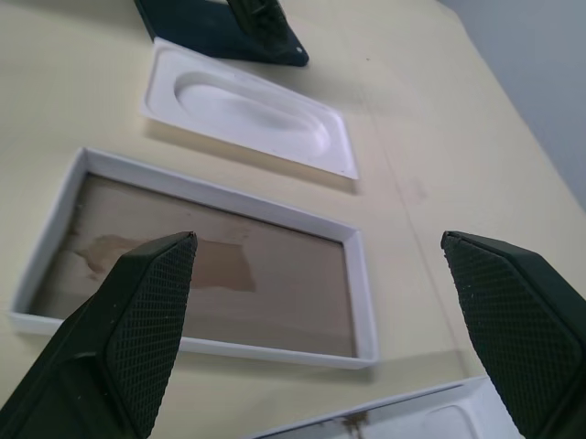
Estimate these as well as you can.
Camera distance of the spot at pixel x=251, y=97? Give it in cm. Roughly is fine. The spot at pixel x=251, y=97 sits about 31 cm away.
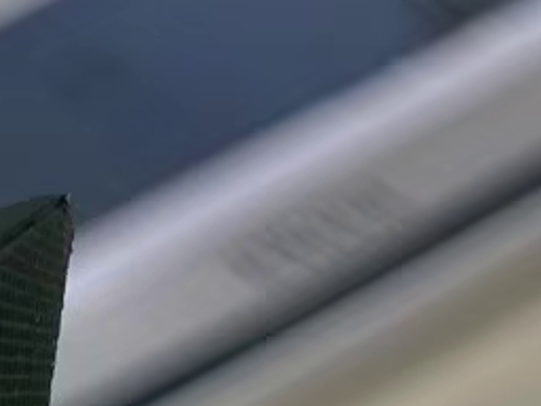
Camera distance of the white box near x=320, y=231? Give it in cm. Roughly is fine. The white box near x=320, y=231 sits about 14 cm away.
